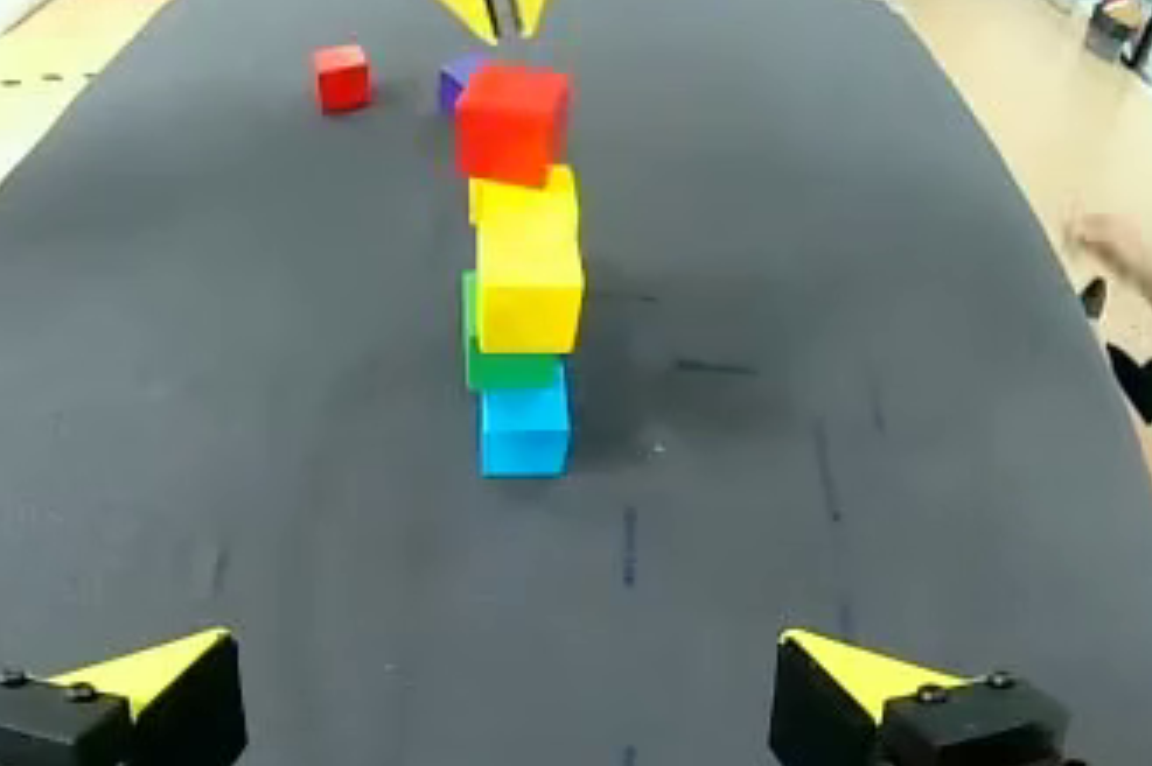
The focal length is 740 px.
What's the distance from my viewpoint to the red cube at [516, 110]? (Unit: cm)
21.7
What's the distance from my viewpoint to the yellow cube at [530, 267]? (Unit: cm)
21.6
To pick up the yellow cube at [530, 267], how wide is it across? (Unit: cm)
3.0
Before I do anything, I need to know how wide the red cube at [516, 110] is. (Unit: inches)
1.3
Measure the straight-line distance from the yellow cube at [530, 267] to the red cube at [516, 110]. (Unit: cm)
5.0
